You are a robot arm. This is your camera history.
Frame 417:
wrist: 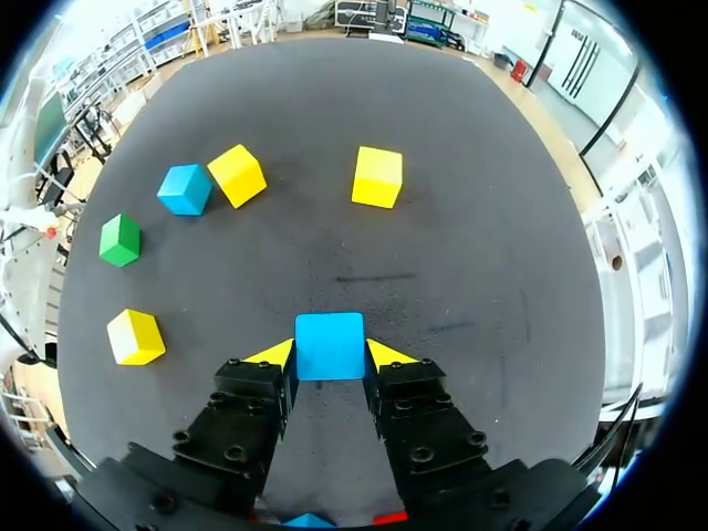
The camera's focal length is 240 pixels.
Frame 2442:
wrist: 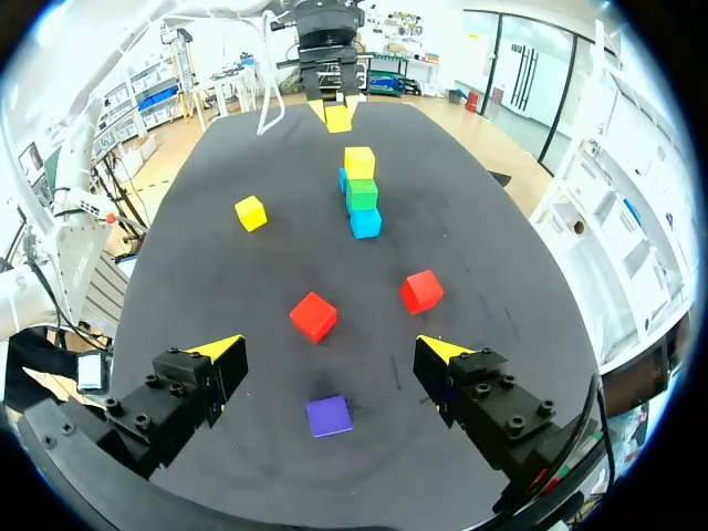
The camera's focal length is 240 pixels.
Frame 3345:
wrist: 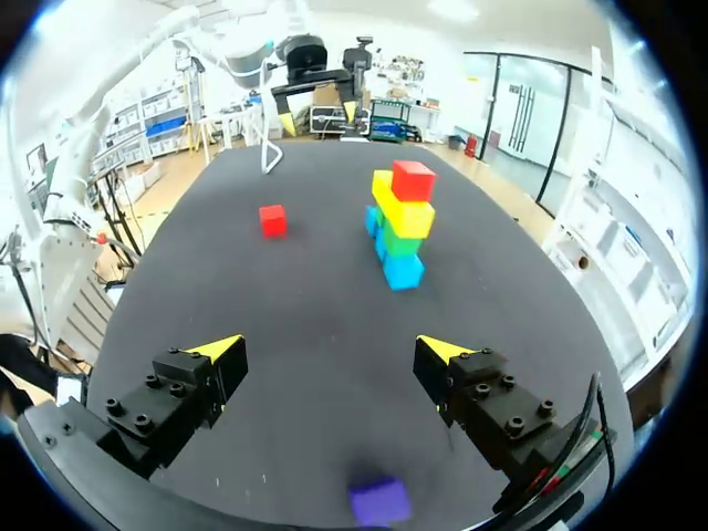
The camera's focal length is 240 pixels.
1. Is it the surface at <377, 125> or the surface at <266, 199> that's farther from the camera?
The surface at <377, 125>.
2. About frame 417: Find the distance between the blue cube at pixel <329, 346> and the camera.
Roughly 9.7 centimetres.
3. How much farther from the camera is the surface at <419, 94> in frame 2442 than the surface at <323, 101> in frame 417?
323.1 centimetres.
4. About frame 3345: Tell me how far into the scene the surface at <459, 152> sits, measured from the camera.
Roughly 377.7 centimetres.
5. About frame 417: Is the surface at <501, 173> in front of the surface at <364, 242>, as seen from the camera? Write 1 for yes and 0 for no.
0
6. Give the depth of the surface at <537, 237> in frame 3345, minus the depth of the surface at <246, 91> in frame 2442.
-33.0 centimetres.
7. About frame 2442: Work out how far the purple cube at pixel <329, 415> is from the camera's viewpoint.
Roughly 14.6 centimetres.
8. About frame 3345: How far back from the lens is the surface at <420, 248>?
Roughly 29.5 centimetres.
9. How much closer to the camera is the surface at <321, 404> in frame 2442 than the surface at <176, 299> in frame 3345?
5.8 centimetres.
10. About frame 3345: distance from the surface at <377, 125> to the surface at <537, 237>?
Roughly 306.7 centimetres.
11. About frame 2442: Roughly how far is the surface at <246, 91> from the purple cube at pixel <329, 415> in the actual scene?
Roughly 308.7 centimetres.
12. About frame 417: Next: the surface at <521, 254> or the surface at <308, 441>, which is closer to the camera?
The surface at <308, 441>.
